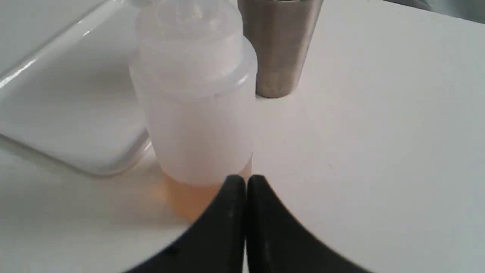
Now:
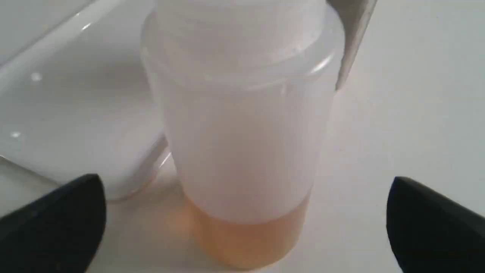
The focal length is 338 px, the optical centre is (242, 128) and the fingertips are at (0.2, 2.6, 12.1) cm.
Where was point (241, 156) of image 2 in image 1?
[192, 139]
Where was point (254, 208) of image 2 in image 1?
[204, 174]
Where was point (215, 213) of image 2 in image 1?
[179, 178]
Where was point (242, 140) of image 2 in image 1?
[192, 129]
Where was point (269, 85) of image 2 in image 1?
[206, 96]
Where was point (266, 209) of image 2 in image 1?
[212, 174]
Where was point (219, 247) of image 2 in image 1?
[184, 207]
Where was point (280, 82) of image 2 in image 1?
[213, 94]
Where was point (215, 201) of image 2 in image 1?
[178, 169]
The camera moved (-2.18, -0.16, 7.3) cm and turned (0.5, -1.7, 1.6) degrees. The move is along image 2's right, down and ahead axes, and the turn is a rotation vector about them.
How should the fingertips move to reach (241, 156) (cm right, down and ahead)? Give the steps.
Same point in image 1: (192, 139)
Lens distortion: small
Without the rotation = (192, 139) rotated by (-0.5, 1.7, -1.6) degrees = (203, 143)
Disparity in x = 203 - 241 = -38 px
Pixels from centre = 203 - 242 = -39 px
Depth = (focal length * move right - pixels from centre * move ahead) / disparity = (338 * (-2.18) - (-39) * 7.3) / (-38) = (-736.84 - (-284.7)) / (-38) = -452.14 / (-38) = 11.9 cm
Right of the camera = (x - centre x) * depth / focal length = (241 - 242) * 11.9 / 338 = 0.0 cm
Down from the camera = (y - centre y) * depth / focal length = (156 - 128) * 11.9 / 338 = 1.0 cm
Offset = (right, down, depth) - fingertips = (0.0, 1.0, 11.9) - (0.2, 2.6, 12.1) = (-0.2, -1.6, -0.2) cm
Between the fingers? maybe
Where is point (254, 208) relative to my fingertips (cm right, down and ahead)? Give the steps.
Same point in image 1: (204, 174)
Lens distortion: small
Without the rotation = (204, 174) rotated by (-0.5, 1.7, -1.6) degrees = (215, 178)
Disparity in x = 215 - 254 = -39 px
Pixels from centre = 215 - 242 = -27 px
Depth = (focal length * move right - pixels from centre * move ahead) / disparity = (338 * (-2.18) - (-27) * 7.3) / (-39) = (-736.84 - (-197.1)) / (-39) = -539.74 / (-39) = 13.8 cm
Right of the camera = (x - centre x) * depth / focal length = (254 - 242) * 13.8 / 338 = 0.5 cm
Down from the camera = (y - centre y) * depth / focal length = (208 - 128) * 13.8 / 338 = 3.3 cm
Offset = (right, down, depth) - fingertips = (0.5, 3.3, 13.8) - (0.2, 2.6, 12.1) = (0.3, 0.7, 1.7) cm
Between the fingers? maybe
